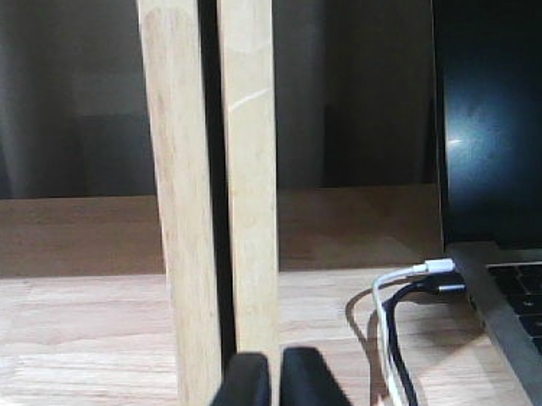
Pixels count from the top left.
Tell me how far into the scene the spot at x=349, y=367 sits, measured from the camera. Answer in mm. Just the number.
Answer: 378
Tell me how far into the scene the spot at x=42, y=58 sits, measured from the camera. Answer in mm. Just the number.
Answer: 611
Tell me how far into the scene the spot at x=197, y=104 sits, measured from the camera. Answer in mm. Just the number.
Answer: 240
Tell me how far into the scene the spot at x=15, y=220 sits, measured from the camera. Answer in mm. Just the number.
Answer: 547
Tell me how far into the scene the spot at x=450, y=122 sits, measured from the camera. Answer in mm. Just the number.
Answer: 467
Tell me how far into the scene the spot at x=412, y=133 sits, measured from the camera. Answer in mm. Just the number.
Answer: 640
